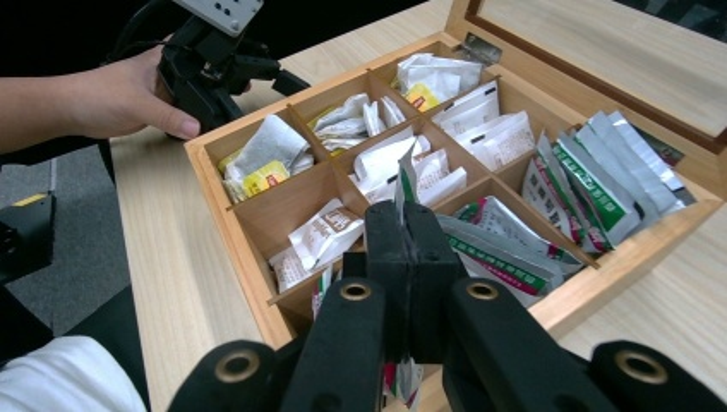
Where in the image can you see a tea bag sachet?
(407,175)

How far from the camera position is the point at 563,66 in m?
0.248

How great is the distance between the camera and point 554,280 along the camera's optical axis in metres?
0.170

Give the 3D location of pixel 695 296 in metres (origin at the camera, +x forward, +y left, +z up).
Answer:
(0.233, -0.209, -0.057)

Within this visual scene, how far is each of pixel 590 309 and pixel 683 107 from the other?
0.258m

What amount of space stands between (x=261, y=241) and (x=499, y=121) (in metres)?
0.185

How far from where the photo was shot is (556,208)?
0.663 ft

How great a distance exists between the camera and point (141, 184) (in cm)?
35.4

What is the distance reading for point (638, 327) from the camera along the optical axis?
225mm

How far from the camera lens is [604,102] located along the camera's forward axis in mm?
226

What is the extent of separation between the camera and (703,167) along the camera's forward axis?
0.193 meters

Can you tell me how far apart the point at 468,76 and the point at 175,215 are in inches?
10.62

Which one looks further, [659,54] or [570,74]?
[659,54]

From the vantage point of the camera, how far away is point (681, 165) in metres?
0.201

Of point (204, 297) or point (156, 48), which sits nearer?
point (204, 297)

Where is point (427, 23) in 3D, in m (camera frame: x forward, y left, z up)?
(0.474, -0.083, 0.233)

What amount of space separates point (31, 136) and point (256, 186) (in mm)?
230

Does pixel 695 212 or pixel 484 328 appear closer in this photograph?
pixel 484 328
